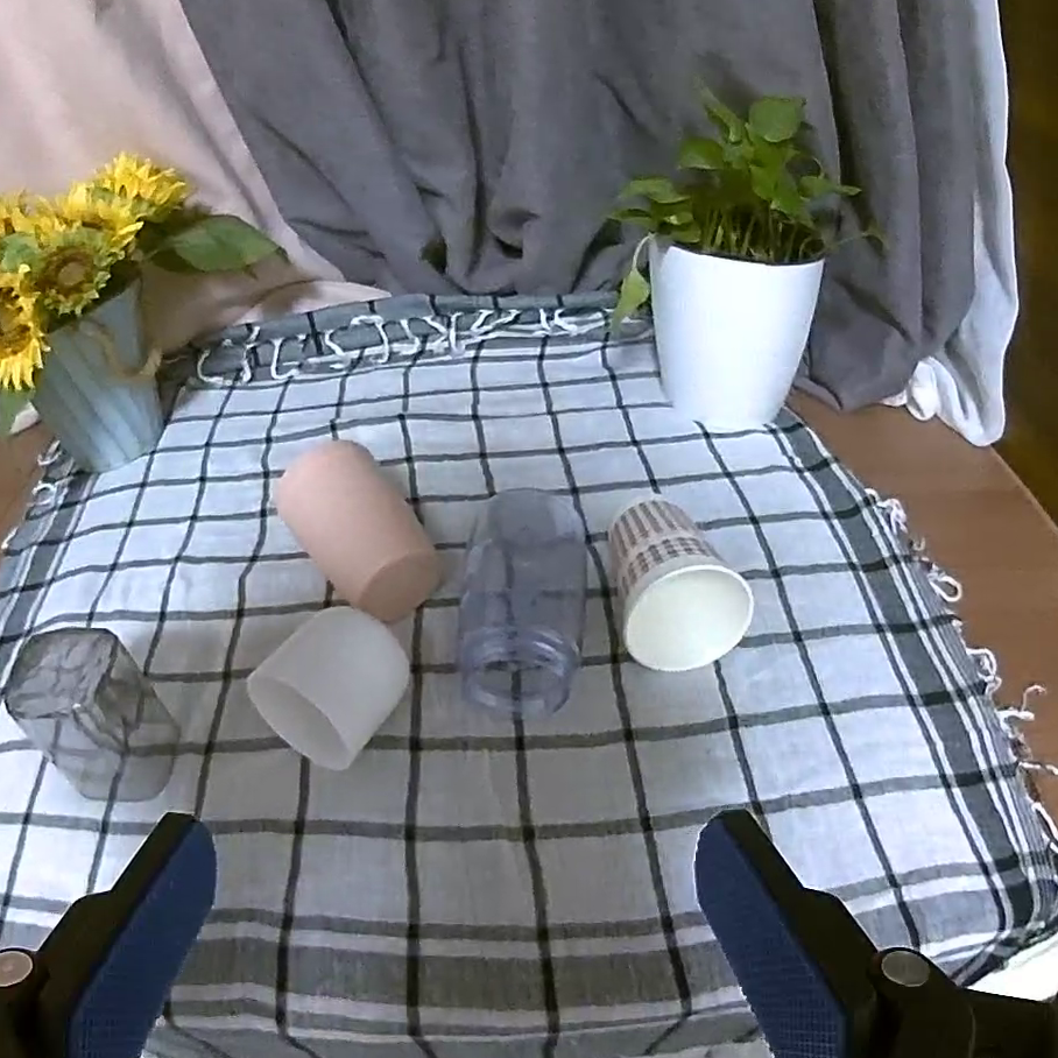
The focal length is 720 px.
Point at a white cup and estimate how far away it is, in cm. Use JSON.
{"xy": [329, 688], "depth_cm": 33.3}
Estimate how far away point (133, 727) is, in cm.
34.7
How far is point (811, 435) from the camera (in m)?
0.509
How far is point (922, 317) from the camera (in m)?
0.467
